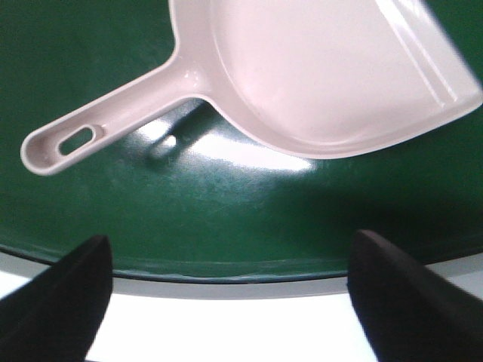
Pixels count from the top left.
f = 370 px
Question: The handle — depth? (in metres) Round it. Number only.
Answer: 0.26

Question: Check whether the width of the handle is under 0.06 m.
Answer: Yes.

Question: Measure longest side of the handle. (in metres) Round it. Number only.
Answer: 0.12

